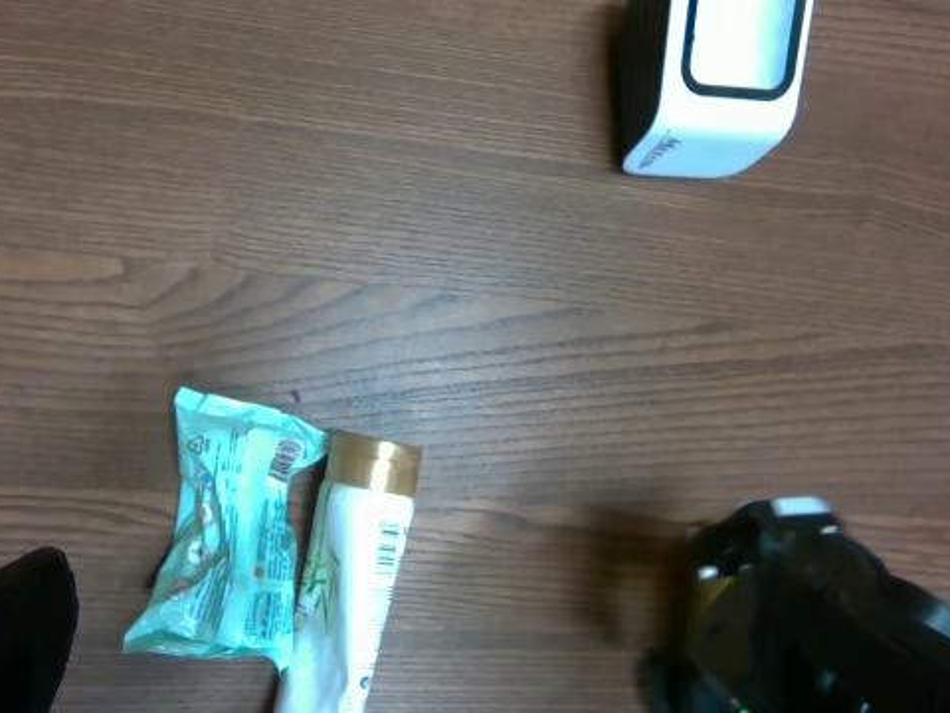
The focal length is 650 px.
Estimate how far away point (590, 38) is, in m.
0.415
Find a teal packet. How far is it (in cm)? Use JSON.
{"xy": [216, 614], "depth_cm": 30.4}
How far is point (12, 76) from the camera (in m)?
0.342
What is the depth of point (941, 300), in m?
0.449
